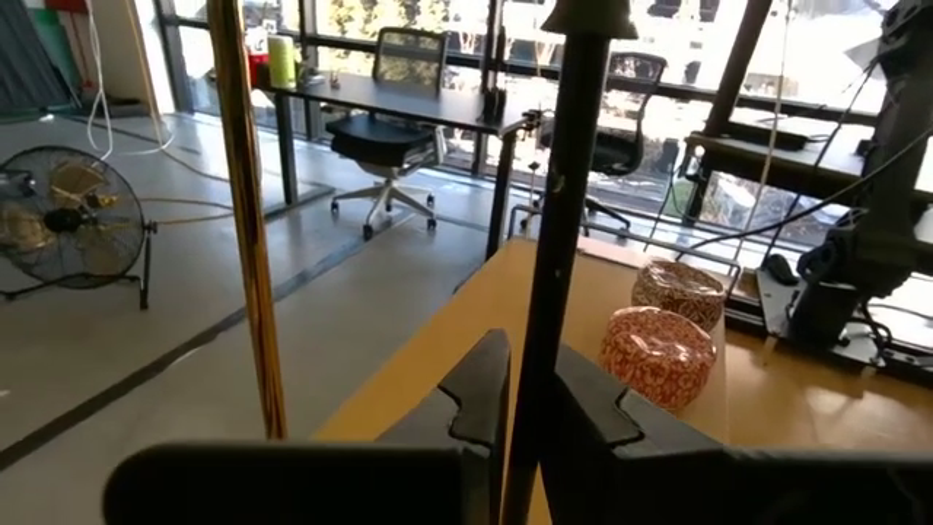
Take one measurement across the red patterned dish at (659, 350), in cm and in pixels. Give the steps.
Real size ≈ 5.9 cm
Opposite edges: (607, 329), (706, 378)
Apparent size = sqrt((706 - 607)^2 + (378 - 329)^2) = 110 px
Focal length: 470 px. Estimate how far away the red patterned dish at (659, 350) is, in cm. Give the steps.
Depth = focal length * real size / apparent size = 470 * 5.9 / 110 = 25.2 cm
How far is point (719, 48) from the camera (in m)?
2.925
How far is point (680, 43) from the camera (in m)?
2.952
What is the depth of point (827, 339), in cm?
59.0
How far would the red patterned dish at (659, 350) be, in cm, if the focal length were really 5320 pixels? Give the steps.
Depth = focal length * real size / apparent size = 5320 * 5.9 / 110 = 285.3 cm
